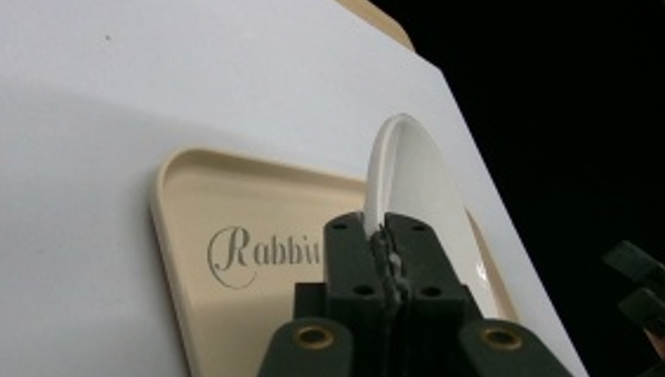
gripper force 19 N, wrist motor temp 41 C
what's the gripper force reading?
The gripper force is 19 N.
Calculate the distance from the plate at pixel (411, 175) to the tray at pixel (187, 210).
Around 104 mm
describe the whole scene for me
A dark gripper is holding a white dish on its edge above a beige tray with lettering on it. The tray sits on a plain white surface, and the area to the right is black. Part of another beige item shows at the top, and some dark parts are at the right edge.
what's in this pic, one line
A robot gripper's dark jaws pinching a white dish over a beige tray on a white surface.
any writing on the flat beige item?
Yes, it has dark decorative lettering that looks like "Rabbit", with the end hidden behind the gripper.
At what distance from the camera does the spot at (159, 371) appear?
Around 189 mm
